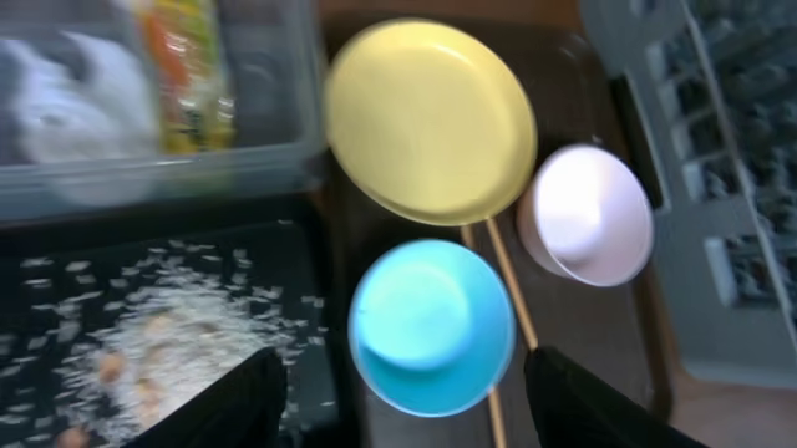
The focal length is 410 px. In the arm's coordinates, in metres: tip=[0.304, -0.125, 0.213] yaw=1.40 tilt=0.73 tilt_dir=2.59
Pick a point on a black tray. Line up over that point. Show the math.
Black tray: pixel (51, 254)
Spot straight below the gripper: (305, 329)
Offset right in the picture ~ -0.165 m
Offset up in the picture ~ 0.049 m
Picture right, in the arm's axes = (cos(yaw), sin(yaw)) = (cos(1.40), sin(1.40)) = (0.170, 0.985)
Picture up, in the arm's axes = (-sin(yaw), cos(yaw)) = (-0.985, 0.170)
Move = offset right * picture right + offset up * picture up = -0.165 * (0.170, 0.985) + 0.049 * (-0.985, 0.170) = (-0.076, -0.154) m
Goal = tip + move = (0.304, -0.125) + (-0.076, -0.154) = (0.228, -0.279) m
Length of the move = sqrt((-0.076)**2 + (-0.154)**2) = 0.172 m
Lined up to begin with (within 0.02 m)? 0.172 >= 0.02, so no
